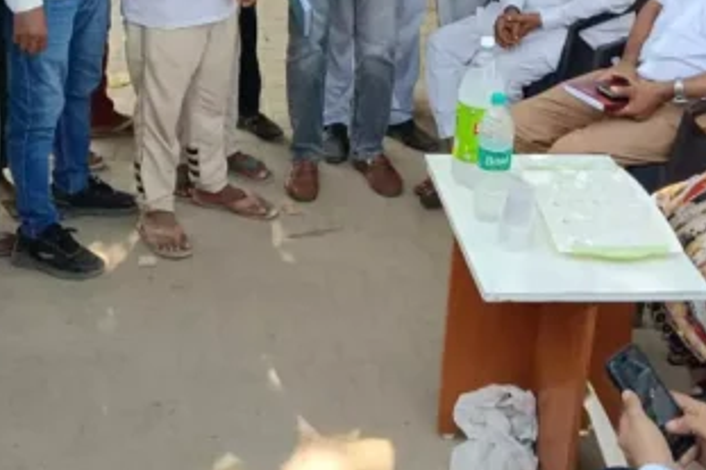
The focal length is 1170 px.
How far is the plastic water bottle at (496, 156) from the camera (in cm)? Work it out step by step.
Edges: (497, 90), (492, 222)
Real size ~ 34.2 cm
Size in pixels = sqrt((497 - 492)**2 + (222 - 90)**2) = 132 px
Depth = focal length * real size / size in pixels = 1170 * 34.2 / 132 = 303.1 cm
